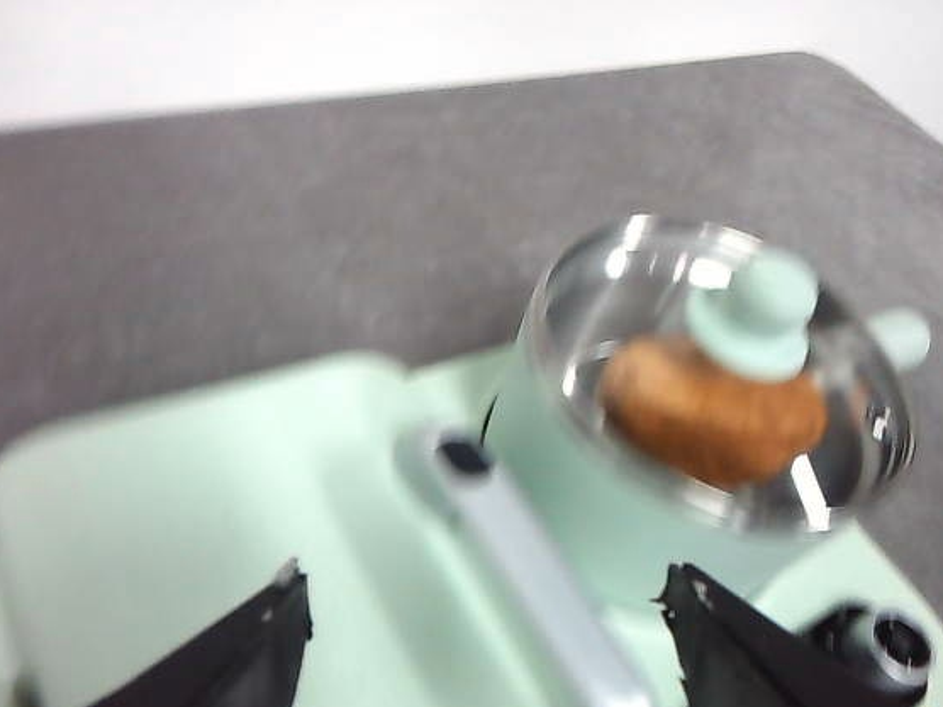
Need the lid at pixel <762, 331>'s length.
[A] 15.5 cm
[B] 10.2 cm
A
